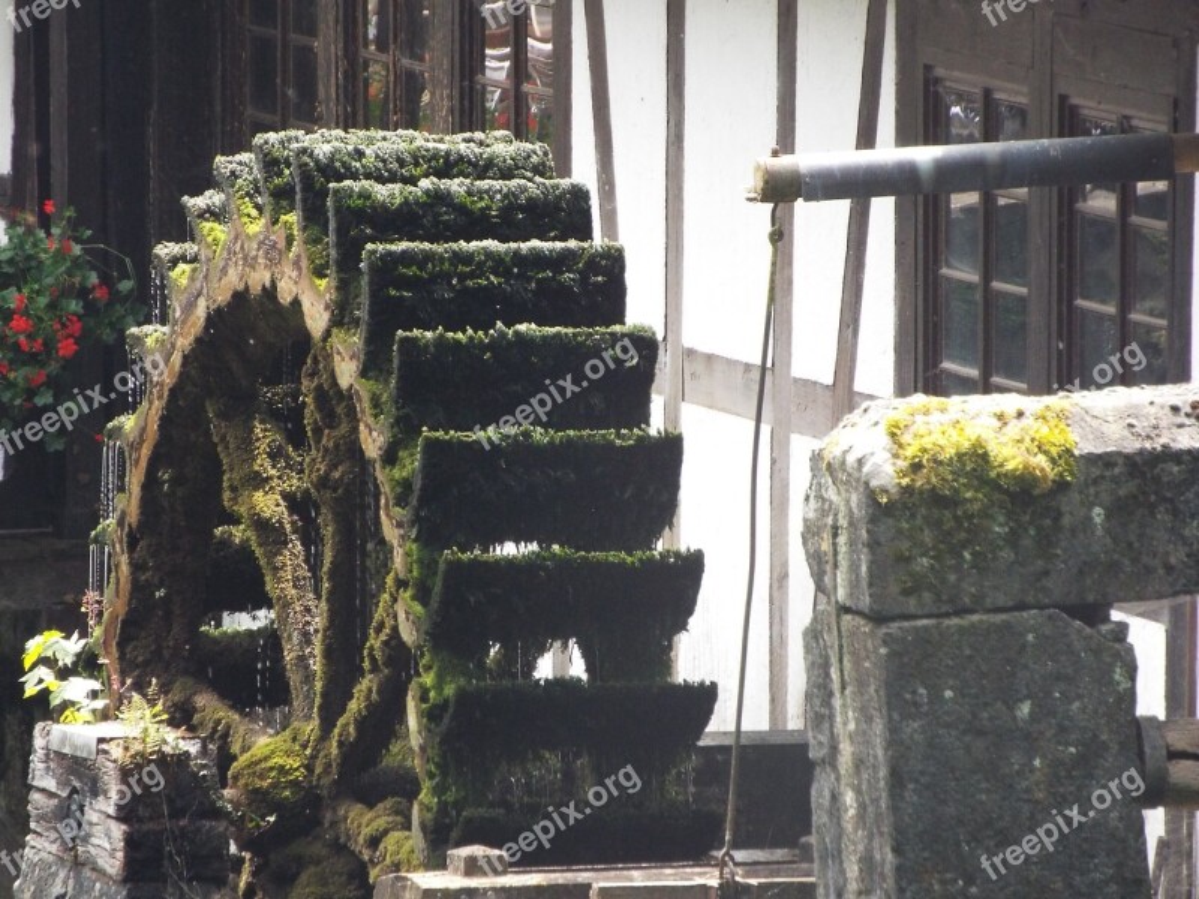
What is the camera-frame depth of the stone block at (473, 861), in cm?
836.7
